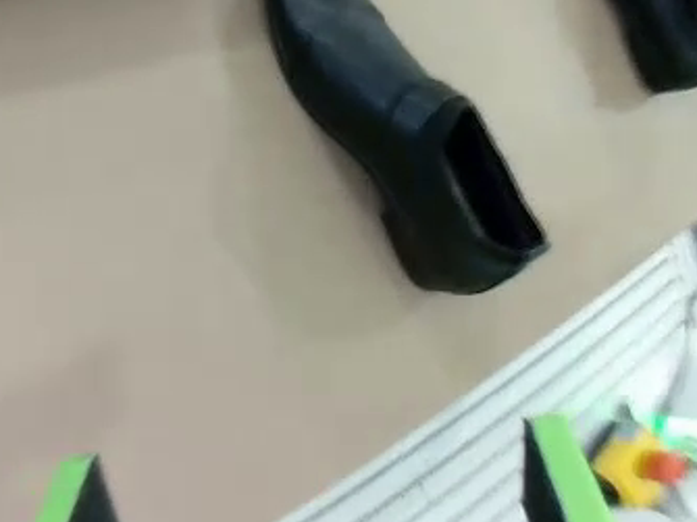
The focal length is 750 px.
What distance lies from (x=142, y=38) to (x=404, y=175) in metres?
0.187

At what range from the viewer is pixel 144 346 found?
0.437 meters

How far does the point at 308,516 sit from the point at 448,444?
6.36 inches

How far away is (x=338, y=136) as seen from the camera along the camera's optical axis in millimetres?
494

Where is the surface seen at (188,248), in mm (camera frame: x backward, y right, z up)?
(-457, -98, 7)

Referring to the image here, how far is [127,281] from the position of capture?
1.427ft

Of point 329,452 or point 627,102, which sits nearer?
point 329,452

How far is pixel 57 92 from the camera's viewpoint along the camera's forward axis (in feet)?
1.375

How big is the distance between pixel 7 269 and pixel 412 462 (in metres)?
0.435

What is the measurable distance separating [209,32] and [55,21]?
0.103 metres

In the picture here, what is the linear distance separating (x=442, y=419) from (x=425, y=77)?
1.211 ft

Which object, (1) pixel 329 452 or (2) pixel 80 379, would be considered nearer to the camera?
(2) pixel 80 379

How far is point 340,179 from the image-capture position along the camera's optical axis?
51.9 cm

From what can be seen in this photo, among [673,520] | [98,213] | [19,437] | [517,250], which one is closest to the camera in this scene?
[19,437]

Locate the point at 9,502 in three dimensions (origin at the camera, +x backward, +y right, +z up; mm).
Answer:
(-386, -191, -139)

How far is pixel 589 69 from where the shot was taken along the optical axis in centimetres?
67.9

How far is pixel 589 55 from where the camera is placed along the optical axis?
681 mm

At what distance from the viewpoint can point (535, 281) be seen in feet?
1.999

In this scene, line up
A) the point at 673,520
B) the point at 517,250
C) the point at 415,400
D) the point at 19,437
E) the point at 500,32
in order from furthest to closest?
1. the point at 673,520
2. the point at 500,32
3. the point at 415,400
4. the point at 517,250
5. the point at 19,437

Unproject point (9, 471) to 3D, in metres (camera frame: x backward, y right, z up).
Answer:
(-0.388, -0.190, -0.120)

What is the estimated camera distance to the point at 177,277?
45.1 cm

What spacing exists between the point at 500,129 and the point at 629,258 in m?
0.190
